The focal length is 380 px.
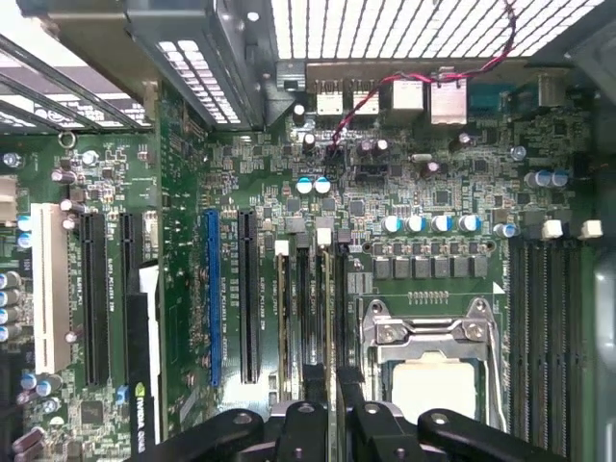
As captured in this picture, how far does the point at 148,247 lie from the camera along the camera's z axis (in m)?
0.202

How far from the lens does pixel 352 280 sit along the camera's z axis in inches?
8.03

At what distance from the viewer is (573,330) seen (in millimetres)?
203

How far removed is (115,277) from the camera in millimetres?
203

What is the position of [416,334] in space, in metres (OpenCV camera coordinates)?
(0.058, 0.051, 0.200)

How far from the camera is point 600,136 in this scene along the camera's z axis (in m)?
0.194

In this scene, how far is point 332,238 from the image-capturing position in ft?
0.649

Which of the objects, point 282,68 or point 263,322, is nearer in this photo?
point 282,68

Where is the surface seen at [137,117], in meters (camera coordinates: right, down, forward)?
(-0.081, -0.057, 0.182)

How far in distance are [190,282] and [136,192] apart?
0.241 ft

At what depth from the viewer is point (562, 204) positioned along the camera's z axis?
20.5 cm

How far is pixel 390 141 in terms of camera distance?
20.3 cm

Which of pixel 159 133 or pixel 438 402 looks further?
pixel 438 402

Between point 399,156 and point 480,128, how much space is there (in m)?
0.046

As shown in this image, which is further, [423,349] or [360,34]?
[423,349]

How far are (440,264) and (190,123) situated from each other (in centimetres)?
13.9

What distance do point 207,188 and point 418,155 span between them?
0.112 metres

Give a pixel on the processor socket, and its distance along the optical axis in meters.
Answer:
(433,380), 0.198 meters
